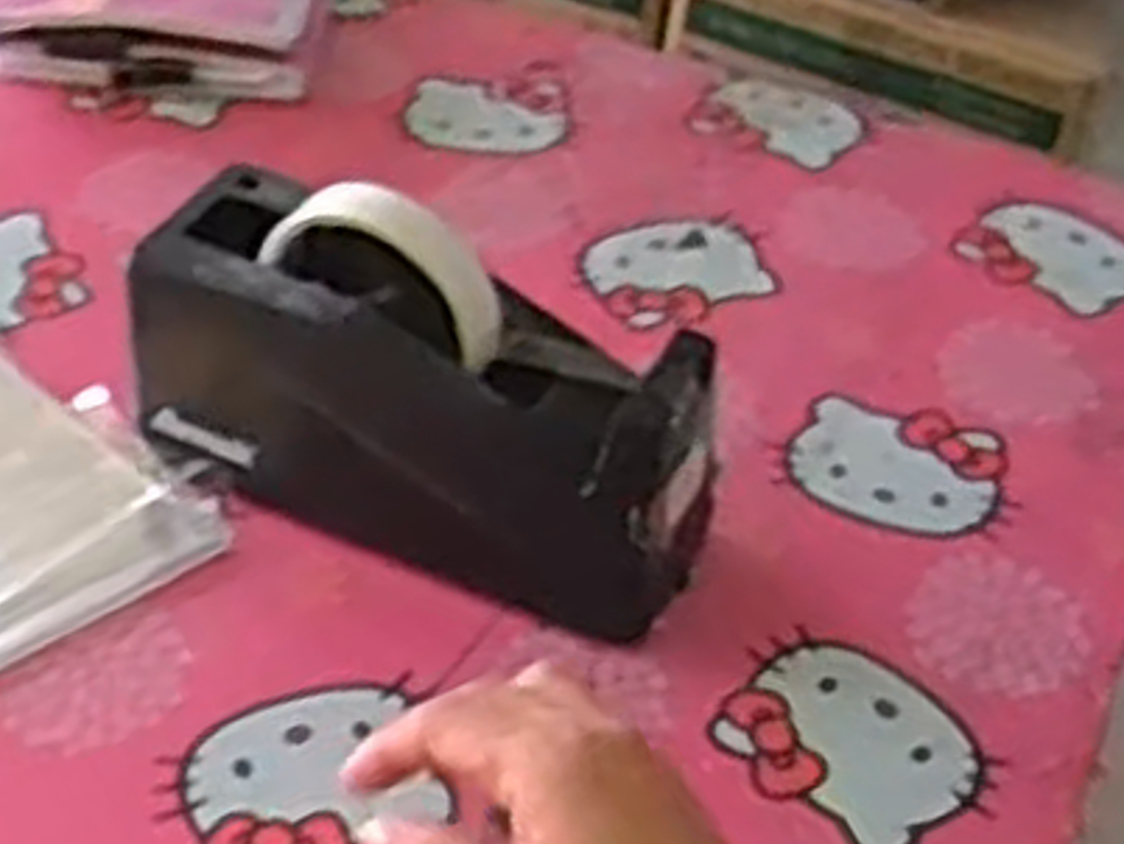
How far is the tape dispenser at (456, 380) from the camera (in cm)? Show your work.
Edge pixels: (126, 268), (713, 510)
Actual size ≈ 21.7 cm
Size in the image = √((713 - 126)² + (510 - 268)²) = 635 px
Focal length ≈ 1870 px
Distance = focal length × actual size / size in the image = 1870 × 21.7 / 635 = 63.9 cm
